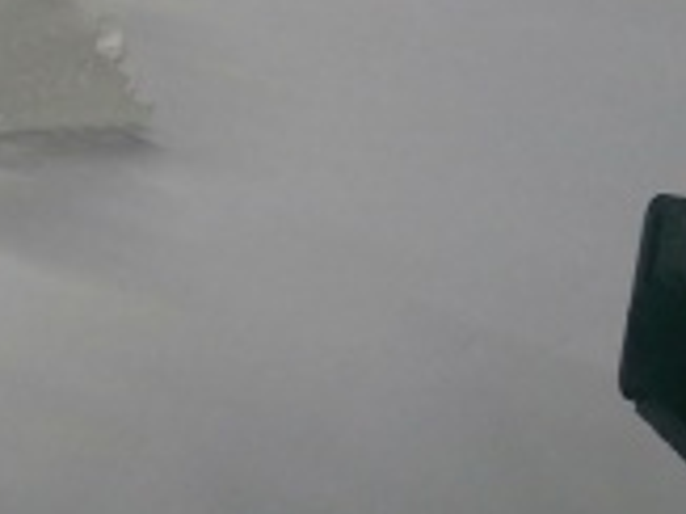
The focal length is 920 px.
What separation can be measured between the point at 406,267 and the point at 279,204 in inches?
1.11

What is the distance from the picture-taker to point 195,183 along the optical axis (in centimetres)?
18.6

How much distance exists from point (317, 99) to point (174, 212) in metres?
0.044

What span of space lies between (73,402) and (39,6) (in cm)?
7.2

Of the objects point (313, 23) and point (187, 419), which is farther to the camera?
point (313, 23)

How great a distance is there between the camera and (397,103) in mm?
203

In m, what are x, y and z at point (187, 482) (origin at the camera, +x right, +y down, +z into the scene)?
(-0.025, 0.035, 0.145)

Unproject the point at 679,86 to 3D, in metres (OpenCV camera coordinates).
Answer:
(0.070, -0.037, 0.208)

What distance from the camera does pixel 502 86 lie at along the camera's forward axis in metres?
0.207

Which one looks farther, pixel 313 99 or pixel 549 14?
pixel 549 14

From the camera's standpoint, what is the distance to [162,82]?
0.674ft

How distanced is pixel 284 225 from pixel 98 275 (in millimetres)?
37

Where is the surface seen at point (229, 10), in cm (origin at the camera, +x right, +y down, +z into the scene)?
(-2.8, -6.1, 22.4)

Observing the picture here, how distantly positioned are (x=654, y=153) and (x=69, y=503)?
0.428 ft

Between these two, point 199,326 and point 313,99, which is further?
point 313,99

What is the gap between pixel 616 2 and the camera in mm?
226

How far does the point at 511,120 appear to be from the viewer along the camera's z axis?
20.0 cm

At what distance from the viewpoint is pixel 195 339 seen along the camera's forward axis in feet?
0.532

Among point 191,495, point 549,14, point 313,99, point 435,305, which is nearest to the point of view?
point 191,495

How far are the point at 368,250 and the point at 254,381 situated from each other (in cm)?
3.5

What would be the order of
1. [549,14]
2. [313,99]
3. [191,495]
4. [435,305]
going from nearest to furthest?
[191,495] < [435,305] < [313,99] < [549,14]

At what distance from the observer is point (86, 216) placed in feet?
0.587

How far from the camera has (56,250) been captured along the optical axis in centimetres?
17.3
